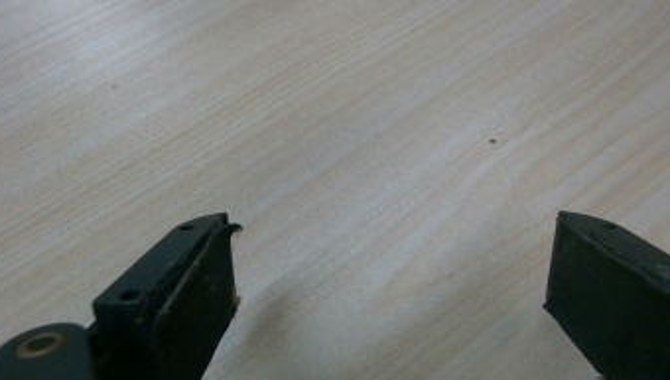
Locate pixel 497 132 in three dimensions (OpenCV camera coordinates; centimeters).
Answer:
(5.3, -1.9, 13.8)

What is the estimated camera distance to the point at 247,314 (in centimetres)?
11.8

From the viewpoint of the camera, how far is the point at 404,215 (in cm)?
12.7

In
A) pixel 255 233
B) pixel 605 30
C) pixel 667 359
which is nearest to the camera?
pixel 667 359

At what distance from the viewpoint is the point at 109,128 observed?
0.150 metres

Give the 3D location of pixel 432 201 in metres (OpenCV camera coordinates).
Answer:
(0.030, 0.004, 0.129)

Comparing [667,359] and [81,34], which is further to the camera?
[81,34]

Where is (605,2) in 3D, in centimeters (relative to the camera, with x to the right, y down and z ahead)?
(10.5, -7.3, 16.1)

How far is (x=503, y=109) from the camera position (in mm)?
142

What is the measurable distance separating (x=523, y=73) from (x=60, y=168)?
15.9 cm

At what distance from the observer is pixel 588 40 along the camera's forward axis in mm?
153

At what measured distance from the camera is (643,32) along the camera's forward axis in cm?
15.3

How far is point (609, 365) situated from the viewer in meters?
0.073

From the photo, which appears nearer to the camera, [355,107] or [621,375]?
[621,375]

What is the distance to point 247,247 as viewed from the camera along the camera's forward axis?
12.7cm

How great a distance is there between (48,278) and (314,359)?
0.266ft

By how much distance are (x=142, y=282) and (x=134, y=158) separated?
0.086 m

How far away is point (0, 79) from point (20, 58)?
11 millimetres

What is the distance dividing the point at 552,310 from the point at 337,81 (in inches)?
3.93

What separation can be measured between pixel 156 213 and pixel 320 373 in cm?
6.9

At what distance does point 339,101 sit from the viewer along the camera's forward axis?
0.148 m

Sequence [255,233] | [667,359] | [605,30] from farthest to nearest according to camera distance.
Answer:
[605,30]
[255,233]
[667,359]

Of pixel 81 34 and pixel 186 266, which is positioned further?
pixel 81 34
